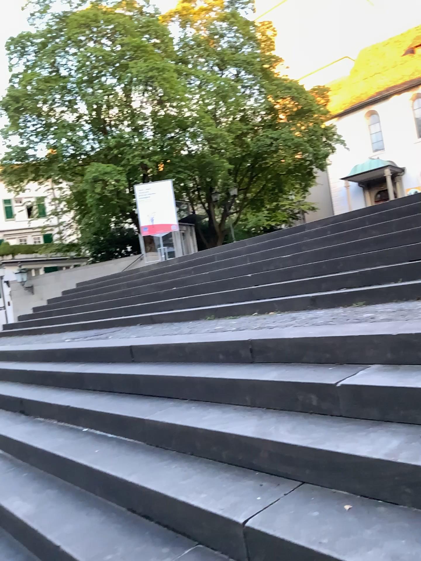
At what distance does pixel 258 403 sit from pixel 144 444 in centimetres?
68

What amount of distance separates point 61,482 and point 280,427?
1395 mm

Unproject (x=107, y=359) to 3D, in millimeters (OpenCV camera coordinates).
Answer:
(-855, 713, 3910)

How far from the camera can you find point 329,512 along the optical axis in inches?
58.5

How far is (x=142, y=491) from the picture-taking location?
6.56ft

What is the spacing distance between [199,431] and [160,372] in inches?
37.0

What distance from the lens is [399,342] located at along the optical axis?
2.08m

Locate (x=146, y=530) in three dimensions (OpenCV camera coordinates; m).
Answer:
(-0.25, 1.02, 1.87)

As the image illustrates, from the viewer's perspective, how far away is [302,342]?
253 centimetres

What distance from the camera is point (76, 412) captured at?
10.7 ft

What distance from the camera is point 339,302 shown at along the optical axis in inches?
151

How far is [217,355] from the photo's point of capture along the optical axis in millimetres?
2957

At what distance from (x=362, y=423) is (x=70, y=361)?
309 cm

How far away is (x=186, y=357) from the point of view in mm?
3174

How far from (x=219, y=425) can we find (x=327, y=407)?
19.3 inches

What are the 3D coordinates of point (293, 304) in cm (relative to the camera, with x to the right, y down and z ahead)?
(80, 29, 445)

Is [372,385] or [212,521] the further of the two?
[372,385]

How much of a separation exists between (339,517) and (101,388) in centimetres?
236

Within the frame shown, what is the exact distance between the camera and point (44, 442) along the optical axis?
115 inches
